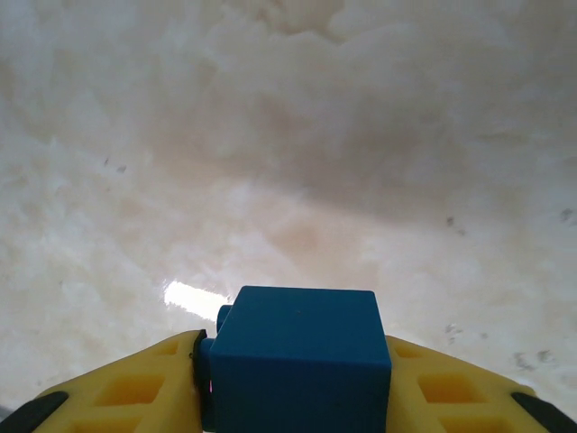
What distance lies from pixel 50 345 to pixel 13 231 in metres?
0.075

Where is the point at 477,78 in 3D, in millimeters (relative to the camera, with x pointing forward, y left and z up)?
(164, -88, 66)

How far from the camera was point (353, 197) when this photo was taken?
7.08 inches

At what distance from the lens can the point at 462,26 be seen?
0.532 feet

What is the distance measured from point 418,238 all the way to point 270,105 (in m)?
0.101

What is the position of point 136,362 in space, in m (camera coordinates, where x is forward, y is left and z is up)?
(0.073, 0.031, -0.029)

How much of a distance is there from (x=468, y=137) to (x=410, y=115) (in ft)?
0.095

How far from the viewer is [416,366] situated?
0.237ft

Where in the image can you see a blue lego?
(293,356)

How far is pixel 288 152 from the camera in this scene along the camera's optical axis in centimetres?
18.2

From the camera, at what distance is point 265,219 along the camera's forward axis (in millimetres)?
188

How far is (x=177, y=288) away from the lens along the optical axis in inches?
7.93

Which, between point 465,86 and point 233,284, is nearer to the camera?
point 465,86

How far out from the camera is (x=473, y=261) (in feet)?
0.574

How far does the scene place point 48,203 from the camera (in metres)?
0.207

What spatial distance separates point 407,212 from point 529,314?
7.9cm

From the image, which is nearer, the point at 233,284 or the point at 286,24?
the point at 286,24
